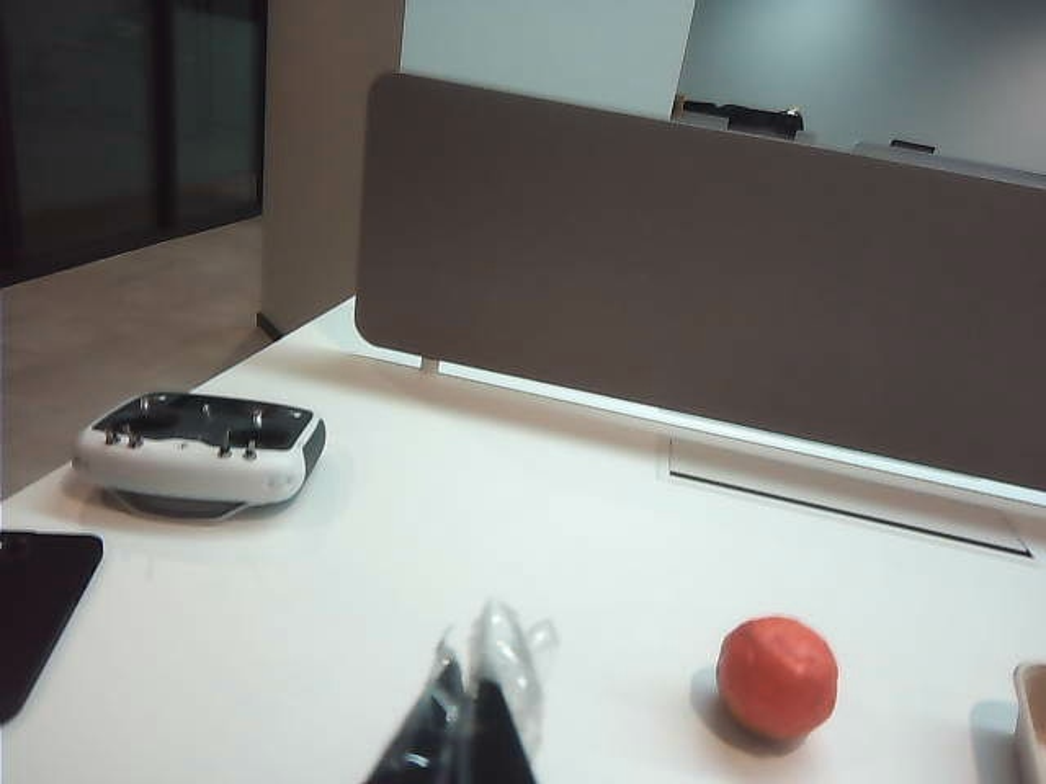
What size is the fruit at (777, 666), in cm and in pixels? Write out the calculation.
Physical size ≈ 7.1 cm
Edges: (772, 738), (781, 618)
Size in the image = sqrt((781 - 772)^2 + (738 - 618)^2) = 120 px
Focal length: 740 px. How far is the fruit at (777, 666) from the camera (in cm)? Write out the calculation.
Depth = focal length * physical size / size in the image = 740 * 7.1 / 120 = 43.8 cm
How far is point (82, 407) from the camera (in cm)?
229.2
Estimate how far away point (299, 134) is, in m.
2.545
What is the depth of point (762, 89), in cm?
422.6
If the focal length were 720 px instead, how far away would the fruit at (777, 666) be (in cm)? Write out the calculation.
Depth = focal length * physical size / size in the image = 720 * 7.1 / 120 = 42.6 cm
